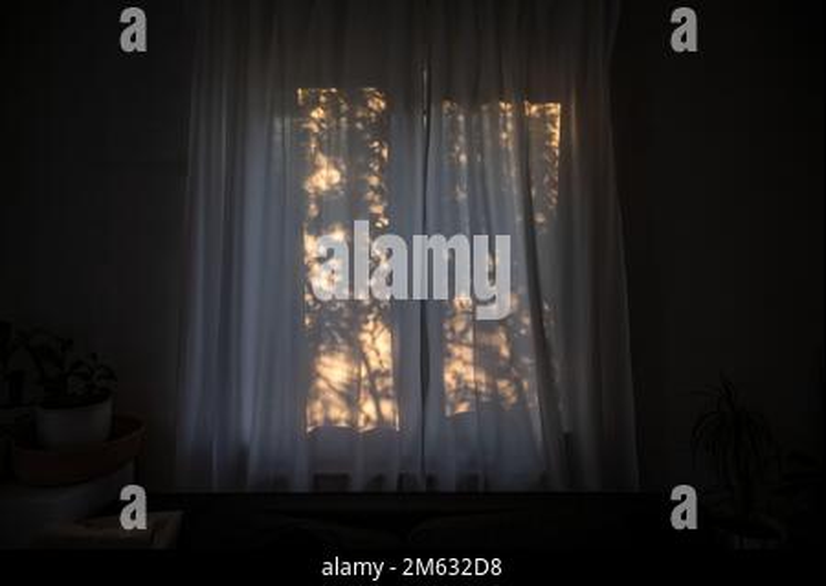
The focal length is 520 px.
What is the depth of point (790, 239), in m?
1.526
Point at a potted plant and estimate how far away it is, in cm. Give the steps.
Position in the image: (738, 467)
Endpoints: (720, 375), (755, 548)
Size in pixels = √((755 - 720)² + (548 - 375)²) = 177 px
Real size ≈ 46.4 cm
Depth = focal length · real size / size in pixels = 520 · 46.4 / 177 = 136.3 cm
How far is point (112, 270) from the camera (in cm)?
150.3
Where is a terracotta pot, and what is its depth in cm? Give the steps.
Position in the image: (78, 458)
Endpoints: (15, 471), (142, 439)
Size in pixels = √((142 - 15)² + (471 - 439)²) = 131 px
Real size ≈ 28.7 cm
Depth = focal length · real size / size in pixels = 520 · 28.7 / 131 = 113.9 cm
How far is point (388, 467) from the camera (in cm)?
141.9
